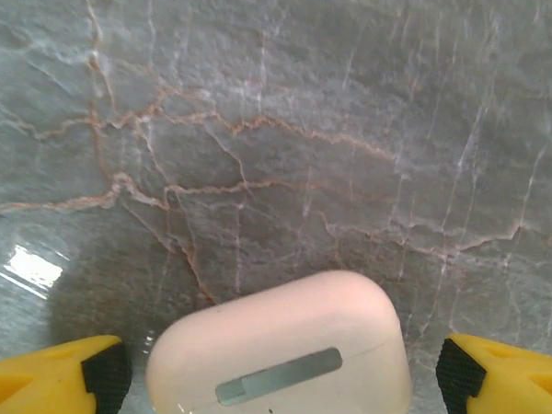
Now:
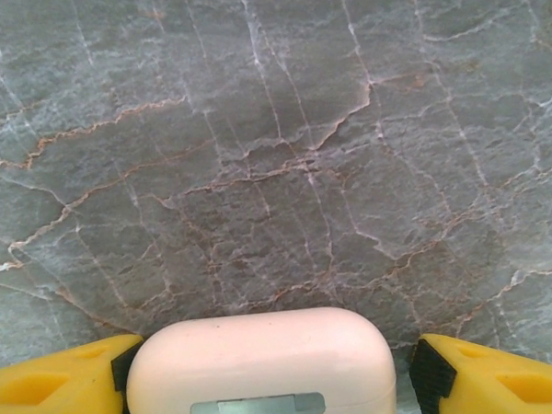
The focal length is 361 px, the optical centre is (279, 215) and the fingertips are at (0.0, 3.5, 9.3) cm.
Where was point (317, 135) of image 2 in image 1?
[466, 240]
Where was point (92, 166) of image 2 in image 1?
[289, 163]
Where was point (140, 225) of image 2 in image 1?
[296, 233]
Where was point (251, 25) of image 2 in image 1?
[472, 136]
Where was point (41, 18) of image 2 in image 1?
[328, 28]
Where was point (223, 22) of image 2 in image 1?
[455, 121]
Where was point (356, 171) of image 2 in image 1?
[475, 281]
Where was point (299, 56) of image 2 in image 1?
[488, 178]
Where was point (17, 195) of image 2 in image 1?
[208, 148]
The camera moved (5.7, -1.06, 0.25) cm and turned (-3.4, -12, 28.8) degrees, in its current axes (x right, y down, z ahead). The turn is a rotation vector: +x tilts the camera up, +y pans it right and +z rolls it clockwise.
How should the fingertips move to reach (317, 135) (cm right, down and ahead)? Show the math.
Match in image 1: (466, 240)
Lens distortion: small
Corrected for the turn = (466, 240) rotated by (3.4, 12, -28.8) degrees = (554, 94)
Parallax in x = 554 - 317 = 237 px
Pixels from centre = 554 - 279 = 275 px
Depth = (focal length * move right - pixels from centre * move ahead) / parallax = (361 * 5.7 - 275 * 0.25) / 237 = (2057.7 - 68.75) / 237 = 1988.95 / 237 = 8.4 cm
Right of the camera = (x - centre x) * depth / focal length = (317 - 279) * 8.4 / 361 = 0.9 cm
Down from the camera = (y - centre y) * depth / focal length = (135 - 215) * 8.4 / 361 = -1.9 cm
From the fingertips = (right, down, depth) - fingertips = (0.9, -1.9, 8.4) - (0.0, 3.5, 9.3) = (0.9, -5.4, -0.9) cm
Is that point where the fingertips would close? no
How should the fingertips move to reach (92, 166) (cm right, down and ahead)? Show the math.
Match in image 1: (289, 163)
Lens distortion: small
Corrected for the turn = (289, 163) rotated by (3.4, 12, -28.8) degrees = (331, 123)
Parallax in x = 331 - 92 = 239 px
Pixels from centre = 331 - 279 = 52 px
Depth = (focal length * move right - pixels from centre * move ahead) / parallax = (361 * 5.7 - 52 * 0.25) / 239 = (2057.7 - 13) / 239 = 2044.7 / 239 = 8.6 cm
Right of the camera = (x - centre x) * depth / focal length = (92 - 279) * 8.6 / 361 = -4.5 cm
Down from the camera = (y - centre y) * depth / focal length = (166 - 215) * 8.6 / 361 = -1.2 cm
From the fingertips = (right, down, depth) - fingertips = (-4.5, -1.2, 8.6) - (0.0, 3.5, 9.3) = (-4.5, -4.7, -0.7) cm
Is that point where the fingertips would close? no
